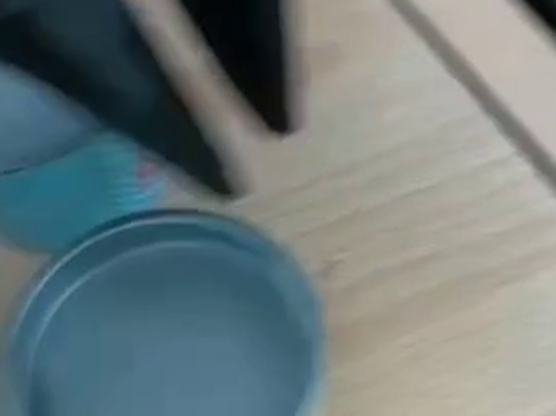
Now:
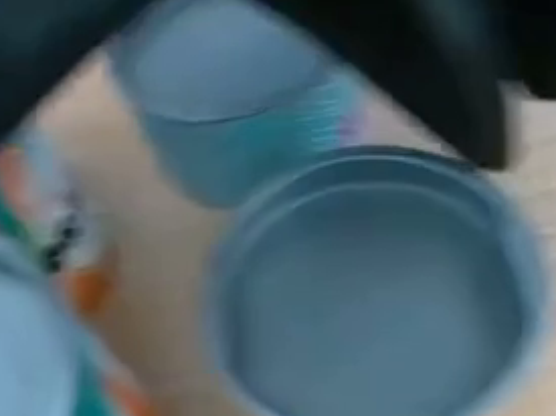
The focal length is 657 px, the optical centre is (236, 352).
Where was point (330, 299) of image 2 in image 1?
[107, 342]
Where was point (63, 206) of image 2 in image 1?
out of view
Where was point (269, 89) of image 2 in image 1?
[52, 140]
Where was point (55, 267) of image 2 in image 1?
out of view
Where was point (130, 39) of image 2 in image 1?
out of view
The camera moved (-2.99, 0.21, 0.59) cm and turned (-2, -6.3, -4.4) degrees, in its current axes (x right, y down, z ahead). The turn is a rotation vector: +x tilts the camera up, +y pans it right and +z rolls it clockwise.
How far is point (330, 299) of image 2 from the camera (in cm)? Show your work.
Match in image 1: (107, 342)
Lens distortion: small
Without the rotation = (107, 342) rotated by (2, 6.3, 4.4) degrees = (183, 312)
Shift in x = 183 − 330 = -147 px
Pixels from centre = 183 − 236 = -53 px
Depth = (focal length × move right − pixels from centre × move ahead) / shift = (657 × (-2.99) − (-53) × 0.59) / (-147) = (-1964.43 − (-31.27)) / (-147) = -1933.16 / (-147) = 13.2 cm
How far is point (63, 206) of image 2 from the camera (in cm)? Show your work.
Match in image 1: out of view, so can't triangulate
Depth ≈ 15.2 cm
